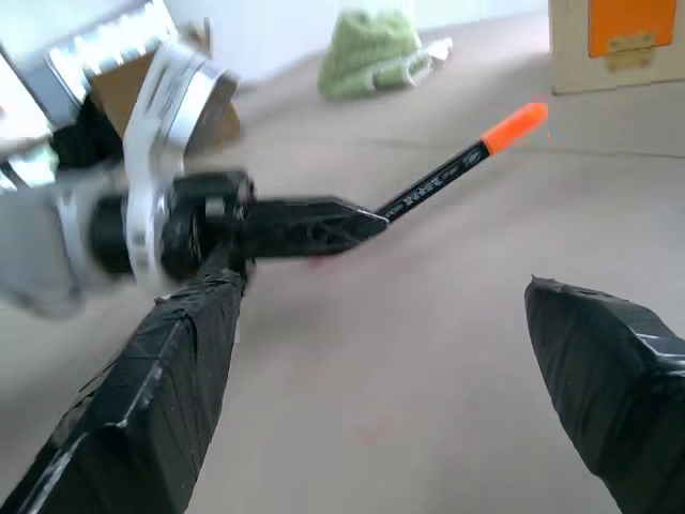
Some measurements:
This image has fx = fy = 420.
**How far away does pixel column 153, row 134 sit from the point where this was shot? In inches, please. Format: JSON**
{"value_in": 6.9}

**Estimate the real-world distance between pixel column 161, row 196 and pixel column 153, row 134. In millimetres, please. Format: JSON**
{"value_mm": 26}

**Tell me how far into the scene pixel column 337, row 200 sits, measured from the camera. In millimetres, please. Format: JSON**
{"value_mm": 191}

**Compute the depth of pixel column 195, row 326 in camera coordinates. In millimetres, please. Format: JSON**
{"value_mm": 72}

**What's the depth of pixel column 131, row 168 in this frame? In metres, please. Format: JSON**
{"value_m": 0.179}

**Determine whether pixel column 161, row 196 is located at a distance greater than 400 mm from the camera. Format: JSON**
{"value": false}

